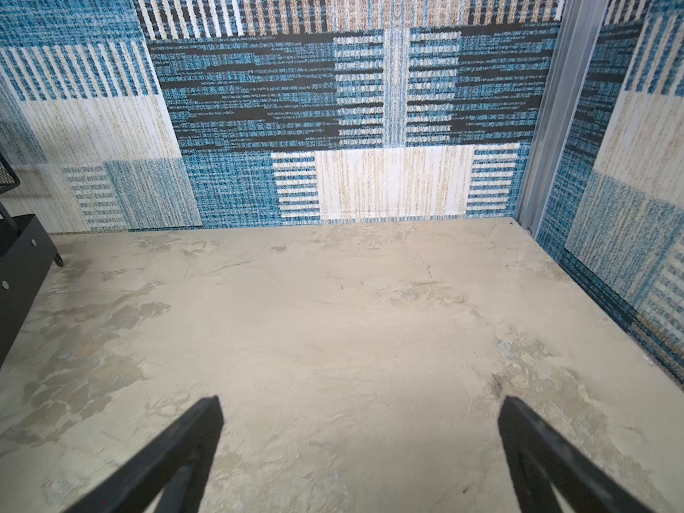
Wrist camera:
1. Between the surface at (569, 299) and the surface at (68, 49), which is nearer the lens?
the surface at (569, 299)
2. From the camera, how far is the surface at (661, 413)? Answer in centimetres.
20 centimetres
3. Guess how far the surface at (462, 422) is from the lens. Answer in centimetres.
21 centimetres
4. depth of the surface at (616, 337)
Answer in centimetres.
26 centimetres
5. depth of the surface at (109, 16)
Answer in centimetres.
39 centimetres
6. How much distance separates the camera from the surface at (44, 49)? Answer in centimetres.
42 centimetres
